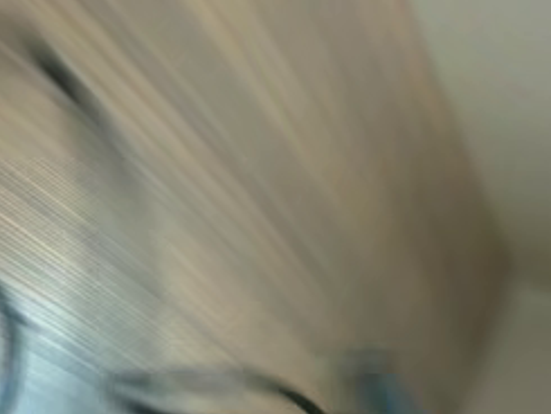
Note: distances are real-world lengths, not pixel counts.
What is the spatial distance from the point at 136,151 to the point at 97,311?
0.10 m

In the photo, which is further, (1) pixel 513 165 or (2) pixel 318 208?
(1) pixel 513 165

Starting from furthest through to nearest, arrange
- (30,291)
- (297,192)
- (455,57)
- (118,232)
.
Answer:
(455,57)
(297,192)
(118,232)
(30,291)

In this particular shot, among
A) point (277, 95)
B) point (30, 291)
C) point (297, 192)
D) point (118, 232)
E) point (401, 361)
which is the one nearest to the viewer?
point (30, 291)

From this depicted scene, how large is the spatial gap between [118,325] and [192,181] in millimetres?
104

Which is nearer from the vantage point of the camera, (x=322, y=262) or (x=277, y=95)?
(x=277, y=95)

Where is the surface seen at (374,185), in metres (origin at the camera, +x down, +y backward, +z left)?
(-0.017, -0.684, -0.082)

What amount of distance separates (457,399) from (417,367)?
0.561ft

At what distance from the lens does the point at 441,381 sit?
940 mm

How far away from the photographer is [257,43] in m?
0.50

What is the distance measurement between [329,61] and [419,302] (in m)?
0.34

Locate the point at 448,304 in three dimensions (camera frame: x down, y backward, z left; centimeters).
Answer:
(11.5, -90.3, -19.3)

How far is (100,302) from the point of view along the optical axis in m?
0.42

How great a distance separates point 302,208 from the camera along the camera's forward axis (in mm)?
589

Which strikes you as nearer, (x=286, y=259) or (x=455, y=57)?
(x=286, y=259)

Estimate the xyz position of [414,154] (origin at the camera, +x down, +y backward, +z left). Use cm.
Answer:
(-4.8, -74.2, -12.5)

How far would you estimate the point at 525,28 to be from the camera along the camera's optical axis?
0.66m

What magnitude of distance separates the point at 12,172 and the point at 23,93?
0.128ft

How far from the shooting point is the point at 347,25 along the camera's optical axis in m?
0.59

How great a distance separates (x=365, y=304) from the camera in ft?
2.35

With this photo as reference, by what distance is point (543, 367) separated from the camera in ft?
3.47

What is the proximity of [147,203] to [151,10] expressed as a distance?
110 millimetres

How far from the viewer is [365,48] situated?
0.62 metres
